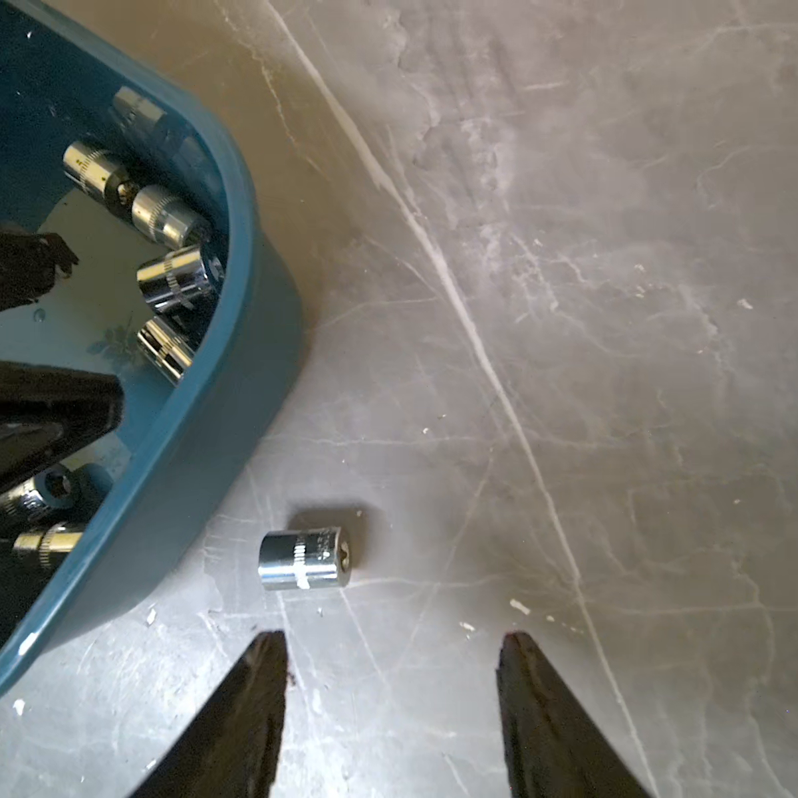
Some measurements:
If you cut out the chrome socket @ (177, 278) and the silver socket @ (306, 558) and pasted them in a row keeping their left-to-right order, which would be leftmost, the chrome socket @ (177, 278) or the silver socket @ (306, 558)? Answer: The chrome socket.
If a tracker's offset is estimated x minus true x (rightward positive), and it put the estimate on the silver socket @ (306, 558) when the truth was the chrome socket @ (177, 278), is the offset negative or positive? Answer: Positive.
